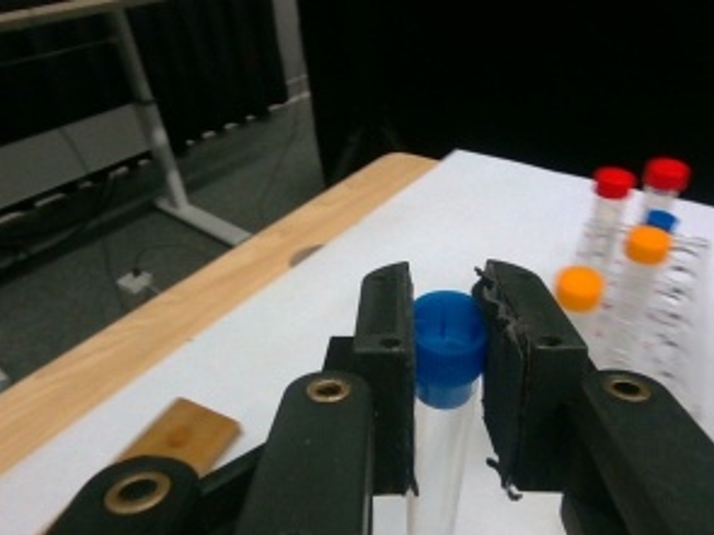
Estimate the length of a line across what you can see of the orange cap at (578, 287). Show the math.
Actual size ≈ 2.0 cm
Edges: (578, 267), (578, 311)
Size in the image = 311 − 267 = 44 px
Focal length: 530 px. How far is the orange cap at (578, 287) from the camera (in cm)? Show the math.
Distance = focal length × actual size ÷ size in the image = 530 × 2.0 ÷ 44 = 24.1 cm
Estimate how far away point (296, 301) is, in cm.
42.7
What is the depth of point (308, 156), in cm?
214.7
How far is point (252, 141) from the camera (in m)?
2.31
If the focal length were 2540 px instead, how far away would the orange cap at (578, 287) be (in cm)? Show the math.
Distance = focal length × actual size ÷ size in the image = 2540 × 2.0 ÷ 44 = 115.5 cm
